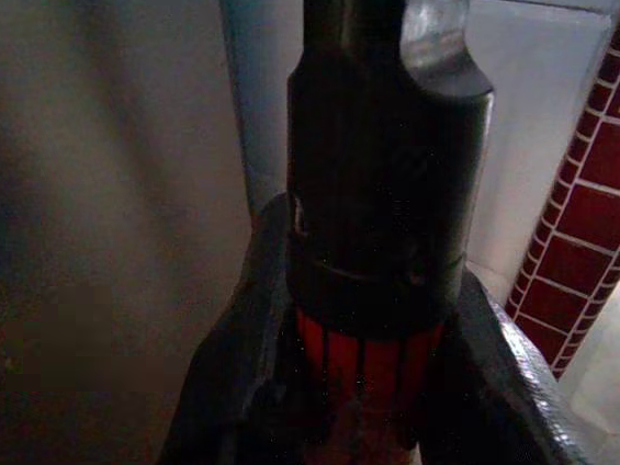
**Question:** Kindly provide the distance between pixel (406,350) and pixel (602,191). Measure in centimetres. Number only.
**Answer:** 32.7

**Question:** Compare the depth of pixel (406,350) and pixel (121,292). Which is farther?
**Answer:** pixel (121,292)

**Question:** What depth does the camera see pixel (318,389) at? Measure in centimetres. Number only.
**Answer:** 6.6

